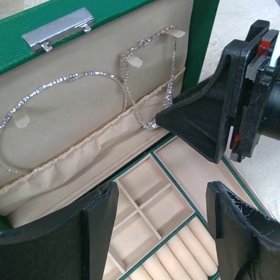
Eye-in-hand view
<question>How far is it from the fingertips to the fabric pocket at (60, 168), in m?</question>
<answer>Something like 0.121 metres.</answer>
